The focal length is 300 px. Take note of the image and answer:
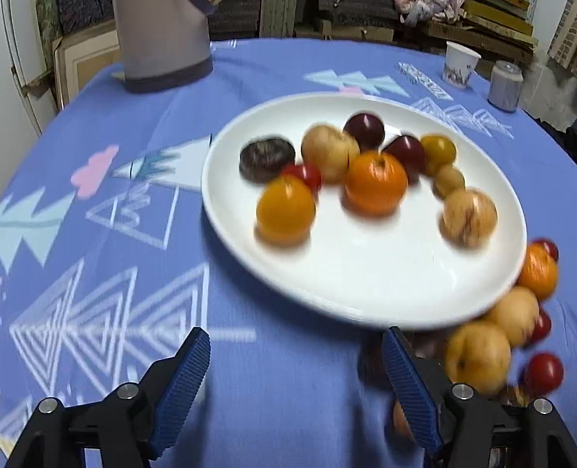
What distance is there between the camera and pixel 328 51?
53.0 centimetres

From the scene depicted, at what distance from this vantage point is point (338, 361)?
0.505 ft

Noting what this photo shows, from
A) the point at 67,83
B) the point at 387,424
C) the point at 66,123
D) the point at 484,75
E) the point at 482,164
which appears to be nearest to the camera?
the point at 387,424

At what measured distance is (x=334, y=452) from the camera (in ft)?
0.394

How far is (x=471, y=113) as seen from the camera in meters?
0.394

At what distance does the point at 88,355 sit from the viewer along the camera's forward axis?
14.5cm

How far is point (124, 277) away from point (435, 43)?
1.565 meters

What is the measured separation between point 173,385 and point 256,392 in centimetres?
7.6

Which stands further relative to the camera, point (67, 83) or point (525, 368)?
point (67, 83)

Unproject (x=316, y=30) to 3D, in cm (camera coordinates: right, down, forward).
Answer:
(13.0, -102.9, 125.3)

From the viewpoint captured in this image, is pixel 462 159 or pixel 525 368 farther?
pixel 462 159

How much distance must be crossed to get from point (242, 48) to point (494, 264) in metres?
0.582

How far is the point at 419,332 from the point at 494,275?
0.080 m

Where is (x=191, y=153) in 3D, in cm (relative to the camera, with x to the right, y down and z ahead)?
(-9.6, -8.1, 28.0)

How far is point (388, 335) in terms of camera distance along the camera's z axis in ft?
0.353

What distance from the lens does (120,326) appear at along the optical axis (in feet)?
0.529

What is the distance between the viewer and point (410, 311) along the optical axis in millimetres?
160

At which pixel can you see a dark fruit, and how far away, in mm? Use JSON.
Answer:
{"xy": [374, 364], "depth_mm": 152}
